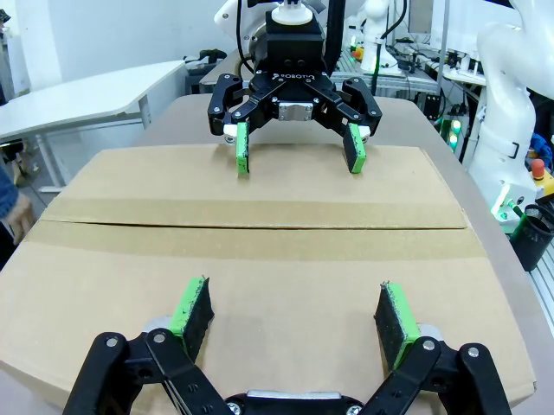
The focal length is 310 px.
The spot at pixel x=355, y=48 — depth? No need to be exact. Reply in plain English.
Depth: 176 centimeters.
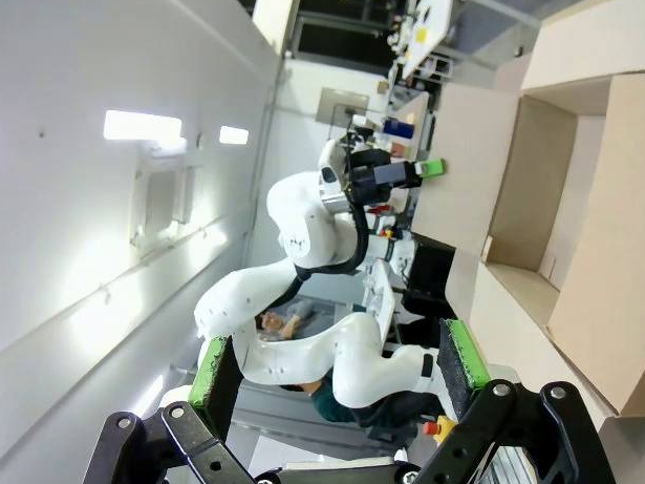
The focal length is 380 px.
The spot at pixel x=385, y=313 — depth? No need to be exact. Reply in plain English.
Depth: 197 centimeters.
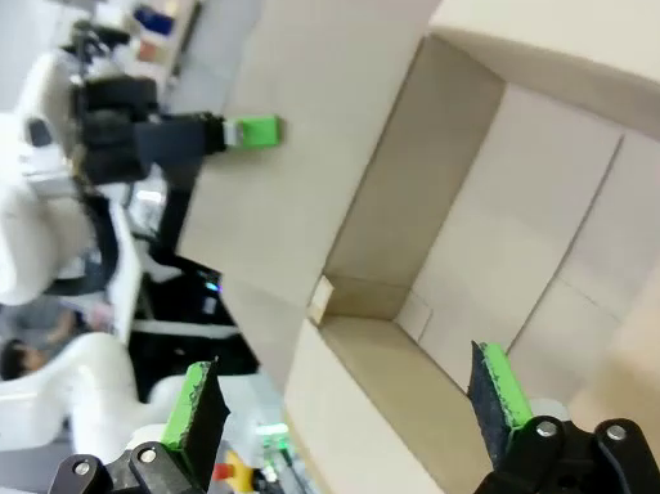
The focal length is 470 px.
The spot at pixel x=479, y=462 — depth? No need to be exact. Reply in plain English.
Depth: 28 centimeters.
